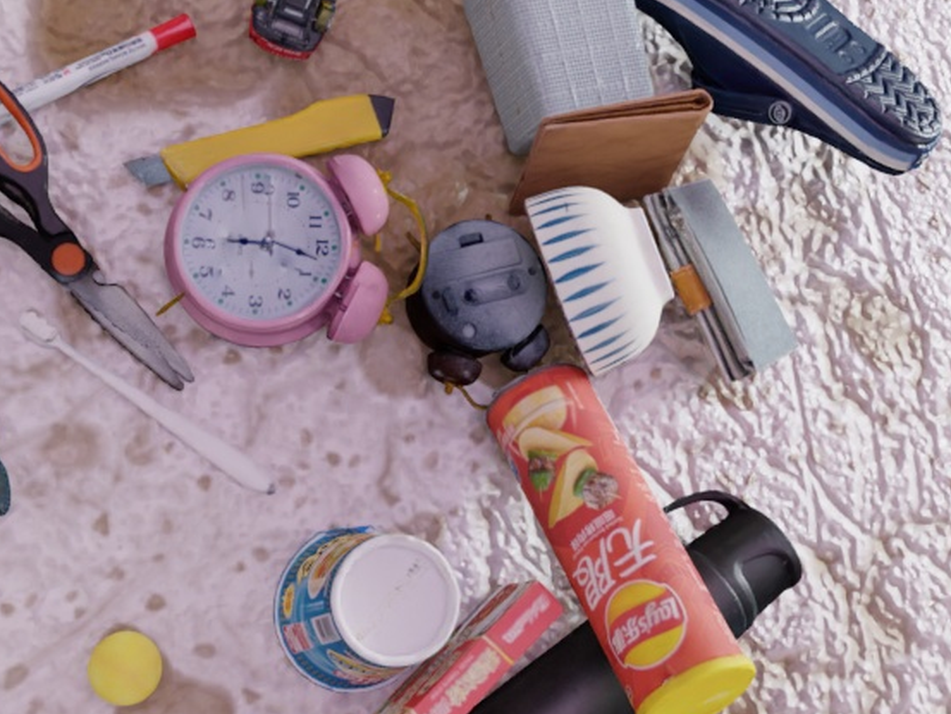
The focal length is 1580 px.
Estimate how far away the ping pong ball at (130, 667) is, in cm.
87.3
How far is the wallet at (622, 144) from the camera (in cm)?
99.7
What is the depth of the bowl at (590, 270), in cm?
96.1
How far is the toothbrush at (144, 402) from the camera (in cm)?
92.1
